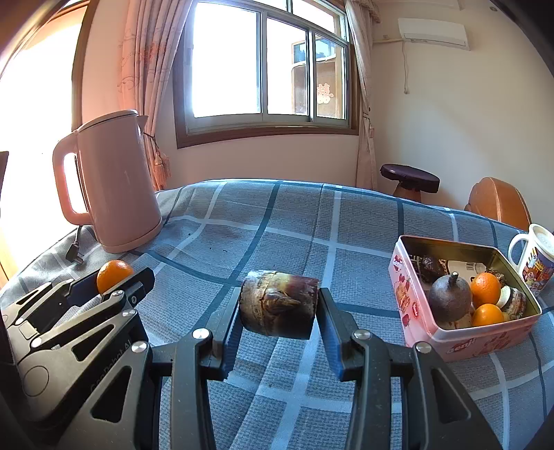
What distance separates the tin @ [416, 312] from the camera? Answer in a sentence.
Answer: The depth at the tin @ [416, 312] is 151 millimetres.
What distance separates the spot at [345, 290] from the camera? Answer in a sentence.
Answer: The depth at the spot at [345, 290] is 226 millimetres.
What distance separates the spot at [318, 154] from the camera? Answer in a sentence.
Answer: The depth at the spot at [318, 154] is 1707 millimetres.
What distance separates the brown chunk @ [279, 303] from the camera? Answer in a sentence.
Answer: The depth at the brown chunk @ [279, 303] is 94 millimetres.
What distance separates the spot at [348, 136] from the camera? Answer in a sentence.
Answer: The depth at the spot at [348, 136] is 1906 millimetres.
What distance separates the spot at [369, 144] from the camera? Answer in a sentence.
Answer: The depth at the spot at [369, 144] is 1985 millimetres.
